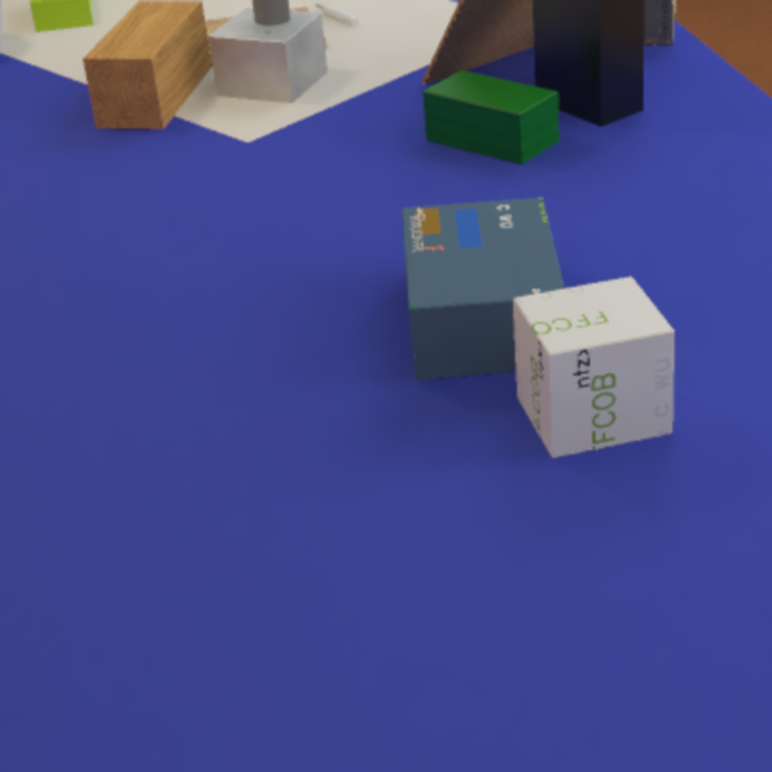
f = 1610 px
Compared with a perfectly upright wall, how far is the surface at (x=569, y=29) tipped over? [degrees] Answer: 0 degrees.
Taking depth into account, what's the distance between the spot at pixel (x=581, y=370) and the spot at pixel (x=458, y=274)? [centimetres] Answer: 13 cm.
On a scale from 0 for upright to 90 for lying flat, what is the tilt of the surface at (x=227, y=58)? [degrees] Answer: 0 degrees.
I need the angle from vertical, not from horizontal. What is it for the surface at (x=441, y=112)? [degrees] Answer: 0 degrees.
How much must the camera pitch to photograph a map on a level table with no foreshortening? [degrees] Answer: 59 degrees.
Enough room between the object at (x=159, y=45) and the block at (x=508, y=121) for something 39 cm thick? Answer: Nope.
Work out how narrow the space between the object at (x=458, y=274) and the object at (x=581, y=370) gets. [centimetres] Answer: 2 cm.
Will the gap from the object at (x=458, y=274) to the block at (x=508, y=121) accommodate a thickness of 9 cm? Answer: Yep.
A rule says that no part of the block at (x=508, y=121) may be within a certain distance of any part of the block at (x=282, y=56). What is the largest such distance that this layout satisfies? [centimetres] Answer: 13 cm.
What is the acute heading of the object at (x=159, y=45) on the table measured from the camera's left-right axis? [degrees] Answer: 79 degrees.
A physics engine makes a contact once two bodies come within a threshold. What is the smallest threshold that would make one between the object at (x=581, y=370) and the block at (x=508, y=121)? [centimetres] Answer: 28 cm.
